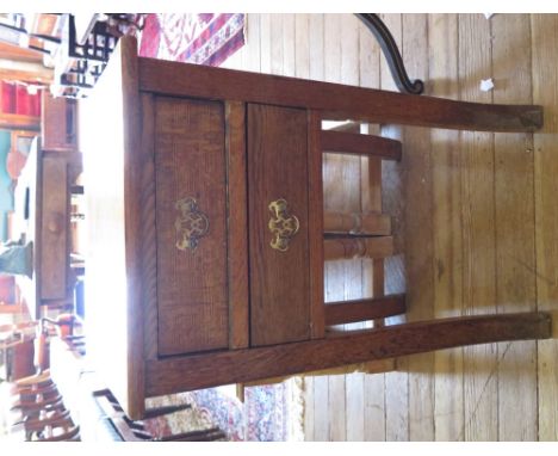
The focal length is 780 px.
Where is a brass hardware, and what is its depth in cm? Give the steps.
Location: (190, 225)
Endpoints: (190, 197), (190, 248)
Size in pixels = 248 − 197 = 51 px
Real size ≈ 8.0 cm
Depth = focal length × real size / size in pixels = 780 × 8.0 / 51 = 122.4 cm
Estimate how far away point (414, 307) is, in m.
1.796
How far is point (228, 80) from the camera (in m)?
1.242
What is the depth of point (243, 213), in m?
1.250
